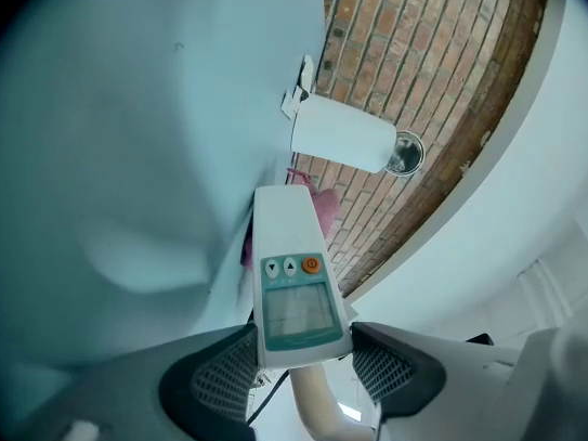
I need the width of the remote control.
5.1 cm
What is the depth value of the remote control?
10.0 cm
